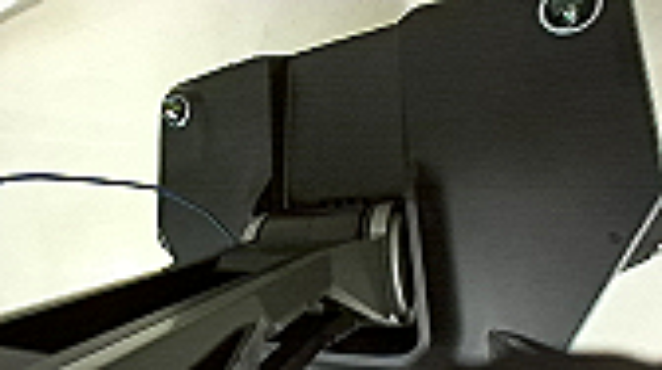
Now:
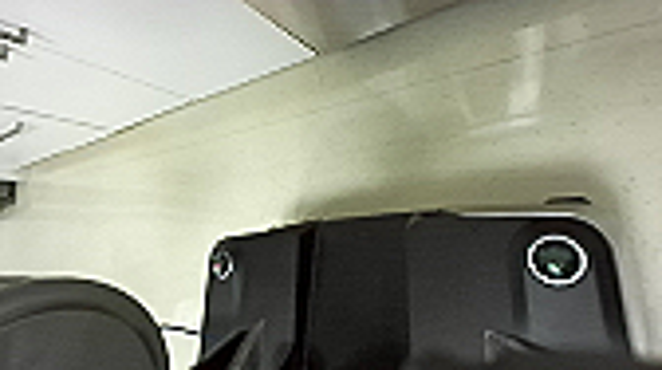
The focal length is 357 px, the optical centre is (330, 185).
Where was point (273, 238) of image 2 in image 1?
[237, 72]
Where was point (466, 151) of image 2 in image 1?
out of view
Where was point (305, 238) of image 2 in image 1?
[276, 65]
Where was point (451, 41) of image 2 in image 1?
out of view
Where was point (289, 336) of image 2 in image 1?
[265, 170]
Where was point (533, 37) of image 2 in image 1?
out of view
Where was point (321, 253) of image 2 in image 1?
[294, 85]
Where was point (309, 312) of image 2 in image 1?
[286, 146]
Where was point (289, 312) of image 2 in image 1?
[265, 143]
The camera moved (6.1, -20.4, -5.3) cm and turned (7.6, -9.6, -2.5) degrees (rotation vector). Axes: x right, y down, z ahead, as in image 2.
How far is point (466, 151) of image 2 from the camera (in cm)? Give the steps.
Match in image 1: out of view, so can't triangulate
Estimated depth: about 73.7 cm
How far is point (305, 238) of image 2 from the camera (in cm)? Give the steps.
Match in image 1: (276, 65)
Lens distortion: small
Corrected for the turn = (276, 65) rotated by (-7.6, 9.6, 2.5) degrees = (341, 116)
Shift in y = 116 - 238 = -122 px
Pixels from centre = 116 - 185 = -69 px
Depth = (focal length * move down - pixels from centre * move ahead) / shift = (357 * (-20.4) - (-69) * (-5.3)) / (-122) = (-7282.8 - 365.7) / (-122) = -7648.5 / (-122) = 62.7 cm
